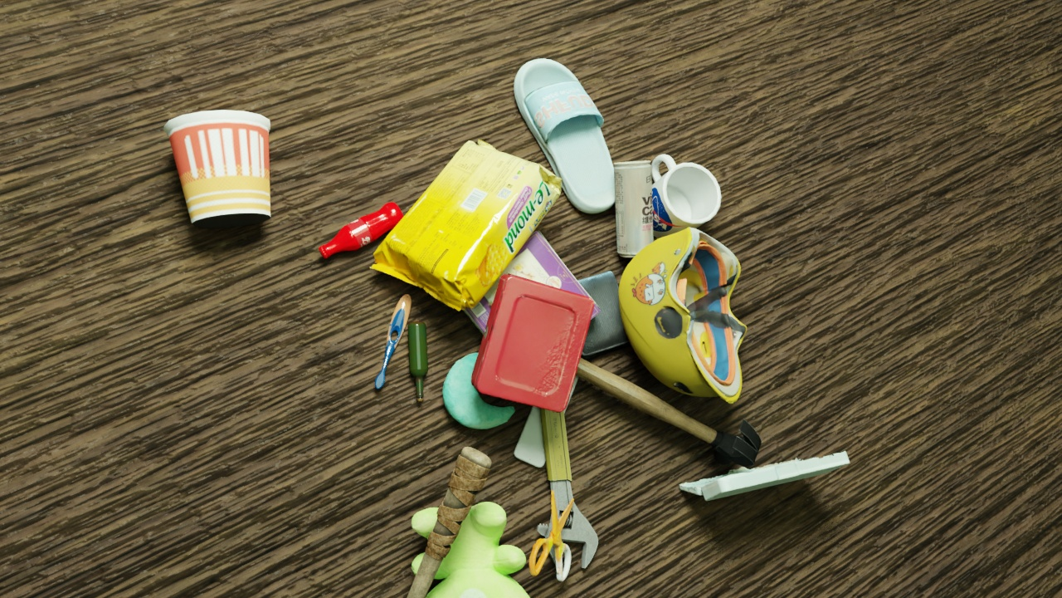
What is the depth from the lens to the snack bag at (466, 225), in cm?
101.1
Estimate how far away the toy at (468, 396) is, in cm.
102.2
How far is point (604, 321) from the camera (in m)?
1.08
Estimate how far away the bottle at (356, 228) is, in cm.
102.2
